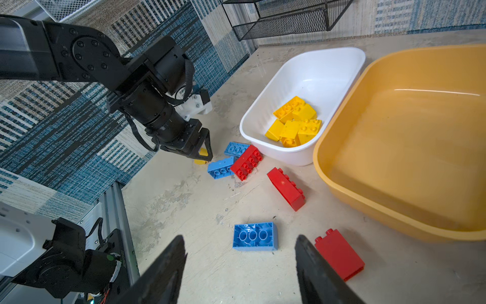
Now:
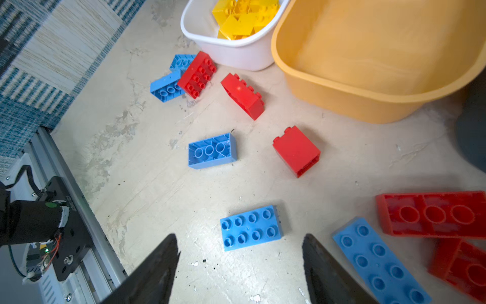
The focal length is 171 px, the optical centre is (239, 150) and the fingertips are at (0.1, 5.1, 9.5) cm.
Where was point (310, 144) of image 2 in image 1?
[353, 253]
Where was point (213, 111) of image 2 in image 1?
[256, 194]
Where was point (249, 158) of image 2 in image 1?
[290, 250]
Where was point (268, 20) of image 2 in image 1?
[310, 132]
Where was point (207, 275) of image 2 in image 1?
out of view
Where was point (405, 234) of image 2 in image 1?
out of view
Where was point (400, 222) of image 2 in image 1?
out of view
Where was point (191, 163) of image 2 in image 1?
[236, 245]
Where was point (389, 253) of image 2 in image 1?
out of view
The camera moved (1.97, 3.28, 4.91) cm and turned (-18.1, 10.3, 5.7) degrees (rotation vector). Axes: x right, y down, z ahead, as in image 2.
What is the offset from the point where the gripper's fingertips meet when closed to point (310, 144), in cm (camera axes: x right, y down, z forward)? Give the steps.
Match in image 1: (353, 253)
Lens distortion: small, but non-square pixels can throw off triangulation
Estimated depth: about 17.7 cm
Right of the camera = (x - centre x) * depth / focal length = (310 - 239) * 17.7 / 171 = 7.3 cm
Down from the camera = (y - centre y) * depth / focal length = (144 - 150) * 17.7 / 171 = -0.6 cm
Offset = (right, down, depth) - fingertips = (7.3, -0.6, 17.7) - (0.1, 5.1, 9.5) = (7.2, -5.7, 8.2) cm
If I closed now, would that point be between the fingertips? no
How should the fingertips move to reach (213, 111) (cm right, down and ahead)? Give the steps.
Match in image 1: (256, 194)
Lens distortion: small, but non-square pixels can throw off triangulation
Estimated depth: about 27.5 cm
Right of the camera: about -4.3 cm
Down from the camera: about -6.0 cm
Offset = (right, down, depth) - fingertips = (-4.3, -6.0, 27.5) - (0.1, 5.1, 9.5) = (-4.4, -11.1, 18.0) cm
If I closed now, would that point be between the fingertips? no
